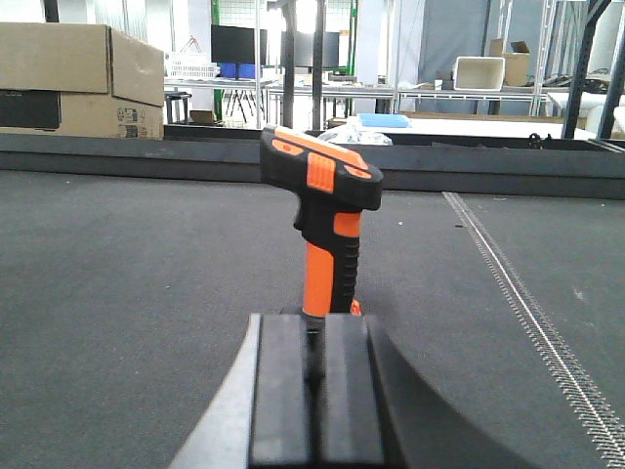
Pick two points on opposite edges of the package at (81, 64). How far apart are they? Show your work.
True size ≈ 21.5 cm
Edge pixels: (80, 135), (82, 25)
Size in the image = √((82 − 80)² + (135 − 25)²) = 110 px
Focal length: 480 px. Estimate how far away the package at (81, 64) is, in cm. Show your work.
Depth = focal length × true size / size in the image = 480 × 21.5 / 110 = 93.8 cm
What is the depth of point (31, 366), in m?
0.386
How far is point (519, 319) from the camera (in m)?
0.480
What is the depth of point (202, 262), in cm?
59.1
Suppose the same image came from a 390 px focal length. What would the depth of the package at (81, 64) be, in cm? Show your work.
Depth = focal length × true size / size in the image = 390 × 21.5 / 110 = 76.2 cm
